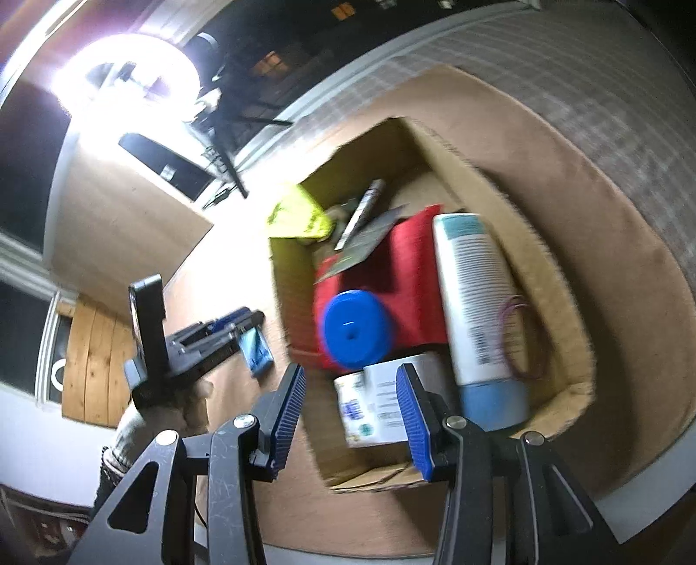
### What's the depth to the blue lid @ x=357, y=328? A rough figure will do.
0.16 m.

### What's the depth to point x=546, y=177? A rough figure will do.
0.17 m.

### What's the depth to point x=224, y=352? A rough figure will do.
0.25 m.

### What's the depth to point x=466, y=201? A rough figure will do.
0.19 m.

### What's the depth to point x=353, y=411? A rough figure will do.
0.17 m.

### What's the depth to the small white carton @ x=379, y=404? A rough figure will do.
0.14 m.

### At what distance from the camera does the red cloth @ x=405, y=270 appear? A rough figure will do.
I'd estimate 0.17 m.

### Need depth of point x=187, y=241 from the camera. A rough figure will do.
Its depth is about 0.53 m.

